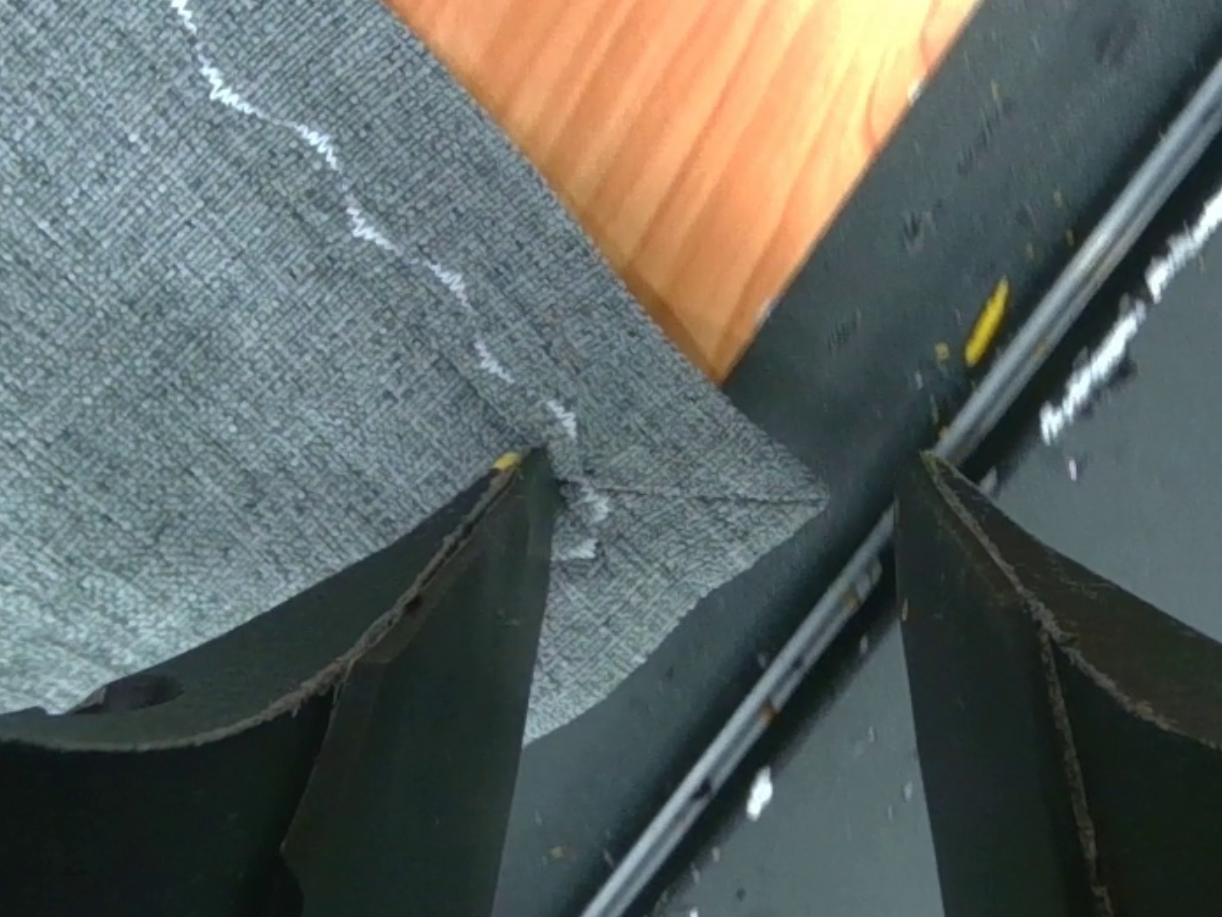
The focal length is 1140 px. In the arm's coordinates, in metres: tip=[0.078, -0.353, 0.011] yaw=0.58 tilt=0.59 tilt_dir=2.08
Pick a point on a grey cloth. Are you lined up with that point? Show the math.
Grey cloth: pixel (99, 287)
Spot straight below the gripper: (720, 470)
Gap right in the image ≈ -0.076 m
Gap up in the image ≈ 0.026 m
Image right, in the arm's axes = (cos(yaw), sin(yaw)) = (cos(0.58), sin(0.58)) = (0.836, 0.548)
Image up, in the arm's axes = (-sin(yaw), cos(yaw)) = (-0.548, 0.836)
Move = gap right × image right + gap up × image up = -0.076 × (0.836, 0.548) + 0.026 × (-0.548, 0.836) = (-0.078, -0.020) m
Goal = tip + move = (0.078, -0.353) + (-0.078, -0.020) = (0.000, -0.373) m
Length of the move = √((-0.078)² + (-0.020)²) = 0.081 m
Lined up (within 0.02 m)? 0.081 ≥ 0.02, so no
